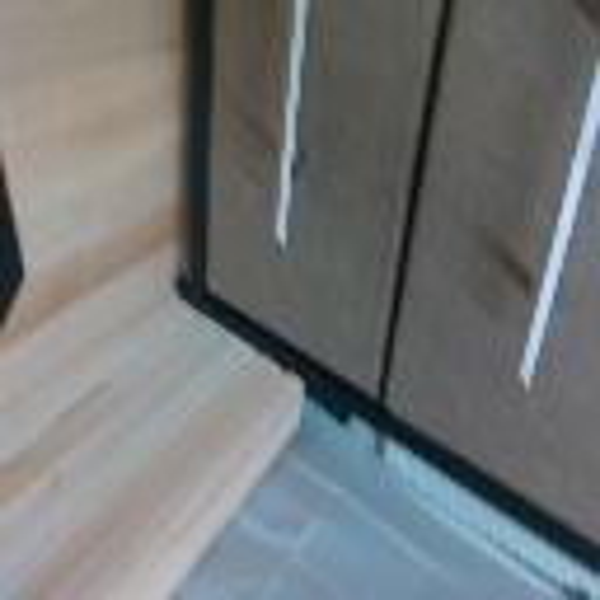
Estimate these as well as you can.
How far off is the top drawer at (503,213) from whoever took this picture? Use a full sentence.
The z-distance from the camera to the top drawer at (503,213) is 40.8 cm.
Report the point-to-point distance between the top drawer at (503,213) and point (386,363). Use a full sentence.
The straight-line distance between the top drawer at (503,213) and point (386,363) is 14.7 cm.
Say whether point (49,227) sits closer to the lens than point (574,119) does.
no
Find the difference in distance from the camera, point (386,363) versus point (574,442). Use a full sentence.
Relative to the camera, point (386,363) is deeper than point (574,442) by 7.1 cm.
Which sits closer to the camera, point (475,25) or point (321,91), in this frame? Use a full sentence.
Between point (475,25) and point (321,91), the lens is nearest to point (475,25).
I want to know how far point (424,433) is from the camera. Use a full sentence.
In this image, the depth of point (424,433) is roughly 49.9 cm.
